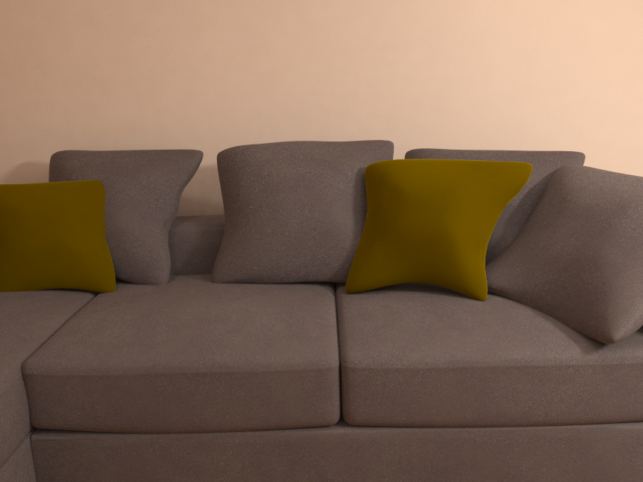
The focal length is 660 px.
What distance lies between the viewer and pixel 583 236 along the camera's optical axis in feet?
7.30

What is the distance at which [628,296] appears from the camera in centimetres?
201

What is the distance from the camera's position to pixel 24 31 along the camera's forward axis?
3177 millimetres

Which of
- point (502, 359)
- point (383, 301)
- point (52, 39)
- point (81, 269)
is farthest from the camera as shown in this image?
point (52, 39)

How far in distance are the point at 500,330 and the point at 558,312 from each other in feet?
0.72

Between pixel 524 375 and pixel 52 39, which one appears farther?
pixel 52 39

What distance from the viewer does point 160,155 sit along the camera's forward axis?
2.98 meters

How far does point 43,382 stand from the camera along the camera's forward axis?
6.68 feet

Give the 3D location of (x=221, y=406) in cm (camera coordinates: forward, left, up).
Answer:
(205, 31, -51)

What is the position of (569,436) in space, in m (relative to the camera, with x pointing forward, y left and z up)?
(2.08, -0.77, -0.61)

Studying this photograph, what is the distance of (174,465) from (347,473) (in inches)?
21.8

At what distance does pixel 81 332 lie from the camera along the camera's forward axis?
224cm

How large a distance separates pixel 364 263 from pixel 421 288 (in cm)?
24

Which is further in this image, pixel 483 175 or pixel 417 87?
pixel 417 87

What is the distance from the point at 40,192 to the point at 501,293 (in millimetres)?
1911

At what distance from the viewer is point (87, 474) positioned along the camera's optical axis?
2.12m

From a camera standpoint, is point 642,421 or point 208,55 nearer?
point 642,421

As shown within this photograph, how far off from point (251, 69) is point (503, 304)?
1.69m

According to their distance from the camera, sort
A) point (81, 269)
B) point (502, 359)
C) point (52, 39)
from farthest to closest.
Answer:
point (52, 39), point (81, 269), point (502, 359)

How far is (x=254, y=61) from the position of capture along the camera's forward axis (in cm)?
321

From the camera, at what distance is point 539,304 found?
227cm

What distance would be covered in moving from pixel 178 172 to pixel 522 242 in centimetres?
149

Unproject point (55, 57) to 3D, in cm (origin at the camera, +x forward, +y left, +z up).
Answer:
(321, 130, 90)
